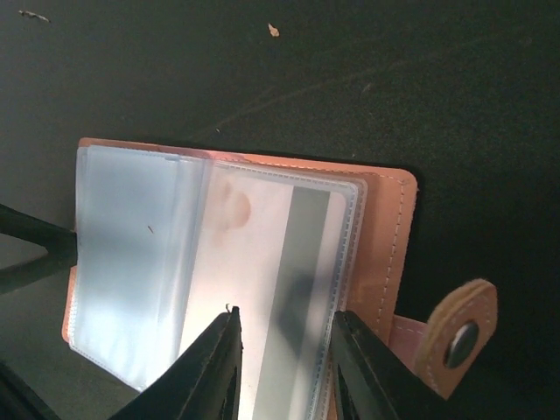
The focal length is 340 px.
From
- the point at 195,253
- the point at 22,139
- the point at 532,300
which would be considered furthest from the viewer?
the point at 22,139

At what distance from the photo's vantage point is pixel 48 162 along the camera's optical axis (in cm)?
19.6

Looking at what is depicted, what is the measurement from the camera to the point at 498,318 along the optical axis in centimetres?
8.4

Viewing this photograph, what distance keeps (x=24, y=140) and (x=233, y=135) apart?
16.4 cm

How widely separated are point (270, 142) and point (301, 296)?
0.175 feet

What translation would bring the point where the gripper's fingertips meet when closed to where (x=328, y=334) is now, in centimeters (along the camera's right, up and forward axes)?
(1.2, -0.2, 0.3)

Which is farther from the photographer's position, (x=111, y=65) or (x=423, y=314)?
(x=111, y=65)

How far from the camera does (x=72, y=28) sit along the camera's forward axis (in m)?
0.189

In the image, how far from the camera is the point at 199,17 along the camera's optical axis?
5.49 inches

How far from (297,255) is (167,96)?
0.305 ft

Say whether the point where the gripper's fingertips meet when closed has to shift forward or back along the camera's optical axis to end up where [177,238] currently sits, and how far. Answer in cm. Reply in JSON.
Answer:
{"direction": "forward", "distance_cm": 3.1}

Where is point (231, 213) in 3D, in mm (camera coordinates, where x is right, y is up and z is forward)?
(-15, -1, 117)

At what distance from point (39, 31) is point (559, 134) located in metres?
0.262

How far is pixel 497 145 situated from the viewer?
0.281 ft

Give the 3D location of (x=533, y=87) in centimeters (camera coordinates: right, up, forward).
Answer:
(6.2, 3.0, 8.2)

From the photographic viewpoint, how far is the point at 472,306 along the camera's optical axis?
0.085 m

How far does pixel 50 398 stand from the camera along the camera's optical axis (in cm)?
18.7

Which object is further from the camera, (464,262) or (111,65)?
(111,65)

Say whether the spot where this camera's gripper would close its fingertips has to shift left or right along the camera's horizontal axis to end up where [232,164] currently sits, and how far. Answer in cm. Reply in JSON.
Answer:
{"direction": "left", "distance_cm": 1.8}

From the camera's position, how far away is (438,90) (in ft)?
0.306

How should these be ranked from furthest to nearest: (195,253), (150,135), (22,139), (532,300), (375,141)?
(22,139) → (150,135) → (195,253) → (375,141) → (532,300)

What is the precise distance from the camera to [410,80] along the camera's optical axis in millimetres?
97

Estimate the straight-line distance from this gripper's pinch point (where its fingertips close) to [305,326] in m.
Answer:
0.009

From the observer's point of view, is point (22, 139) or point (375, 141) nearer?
point (375, 141)

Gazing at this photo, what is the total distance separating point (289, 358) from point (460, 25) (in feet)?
0.347

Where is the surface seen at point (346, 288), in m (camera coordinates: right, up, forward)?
(0.020, -0.022, 0.097)

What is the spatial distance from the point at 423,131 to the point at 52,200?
0.637 ft
